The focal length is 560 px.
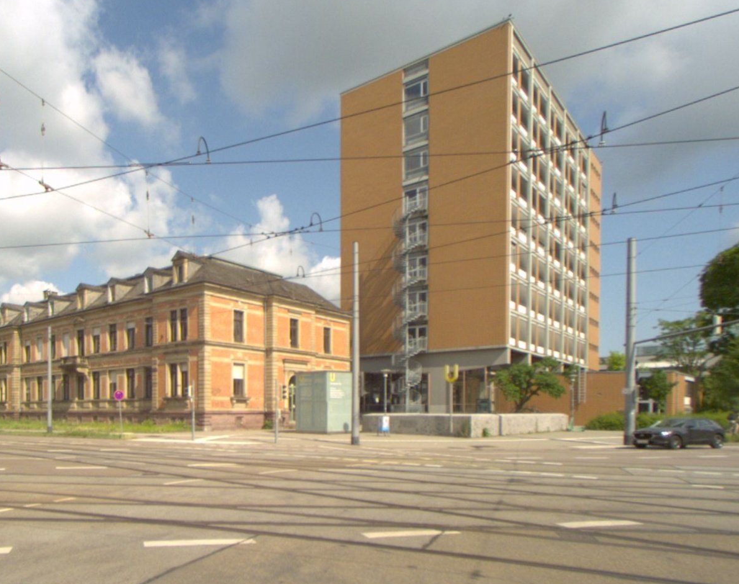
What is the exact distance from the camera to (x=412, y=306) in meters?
63.4

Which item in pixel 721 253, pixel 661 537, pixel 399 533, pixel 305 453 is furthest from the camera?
pixel 721 253

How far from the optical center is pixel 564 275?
7852cm

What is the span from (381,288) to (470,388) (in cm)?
1429

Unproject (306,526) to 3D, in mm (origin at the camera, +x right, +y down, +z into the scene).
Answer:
(-926, 3545, 8293)

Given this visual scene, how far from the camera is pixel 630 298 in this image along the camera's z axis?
114ft

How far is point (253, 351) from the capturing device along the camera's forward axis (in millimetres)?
44227

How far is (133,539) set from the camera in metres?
6.35

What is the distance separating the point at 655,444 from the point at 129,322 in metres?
37.5

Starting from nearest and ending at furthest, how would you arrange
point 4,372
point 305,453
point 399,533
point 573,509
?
point 399,533 → point 573,509 → point 305,453 → point 4,372

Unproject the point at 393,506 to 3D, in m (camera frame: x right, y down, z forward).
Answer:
(0.43, 3.93, 10.41)

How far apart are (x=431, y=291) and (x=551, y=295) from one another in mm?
16362

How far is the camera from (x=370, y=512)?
9.65m

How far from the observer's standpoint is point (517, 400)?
5516 centimetres

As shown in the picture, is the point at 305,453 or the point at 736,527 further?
the point at 305,453

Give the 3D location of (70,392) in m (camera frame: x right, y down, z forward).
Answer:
(-29.38, 9.08, 50.24)

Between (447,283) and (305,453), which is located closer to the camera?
(305,453)

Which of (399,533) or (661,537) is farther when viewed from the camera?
(661,537)

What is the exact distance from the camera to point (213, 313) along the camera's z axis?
40878mm

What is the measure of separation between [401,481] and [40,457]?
1254cm

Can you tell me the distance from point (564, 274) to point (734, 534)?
7150 centimetres

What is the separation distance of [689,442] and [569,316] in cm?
5110

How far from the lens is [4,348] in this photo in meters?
55.5
